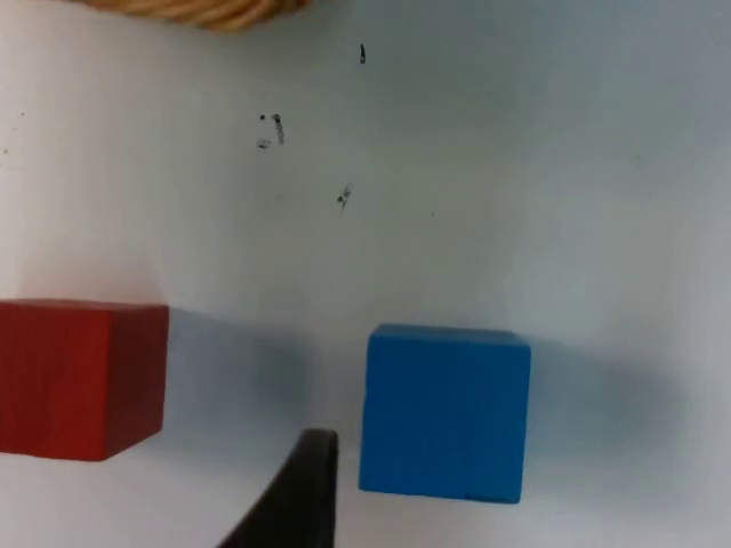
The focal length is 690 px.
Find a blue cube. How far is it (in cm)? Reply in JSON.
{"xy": [446, 413], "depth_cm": 21.6}
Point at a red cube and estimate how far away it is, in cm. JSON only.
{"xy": [74, 377], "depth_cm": 22.7}
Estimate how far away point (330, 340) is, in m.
0.271
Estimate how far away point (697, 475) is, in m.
0.258
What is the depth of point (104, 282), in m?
0.279
